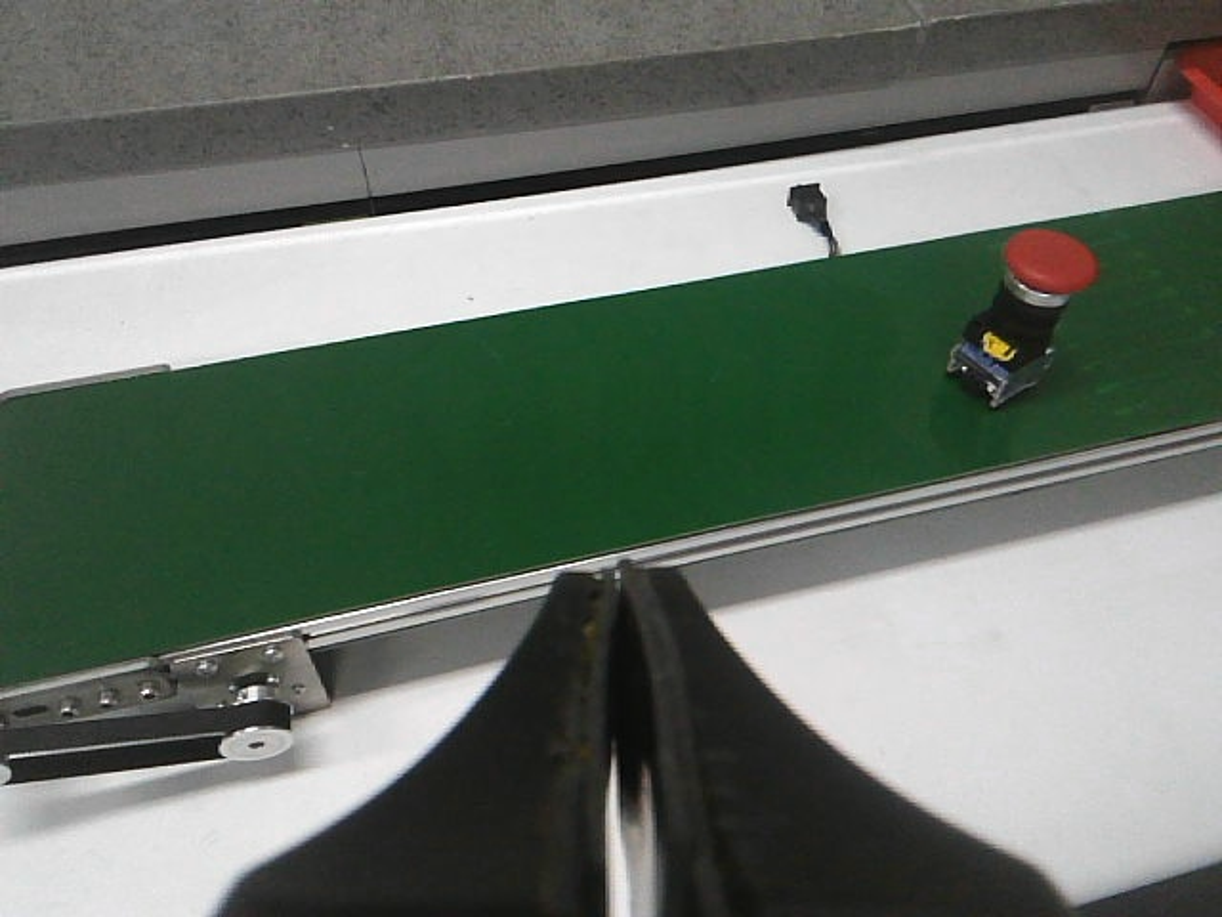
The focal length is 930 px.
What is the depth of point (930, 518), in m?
0.48
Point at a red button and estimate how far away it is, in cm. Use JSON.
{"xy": [1045, 258], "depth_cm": 38.7}
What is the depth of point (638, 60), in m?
0.58
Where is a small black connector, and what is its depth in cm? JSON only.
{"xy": [808, 201], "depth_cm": 62.5}
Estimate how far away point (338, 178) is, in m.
0.60
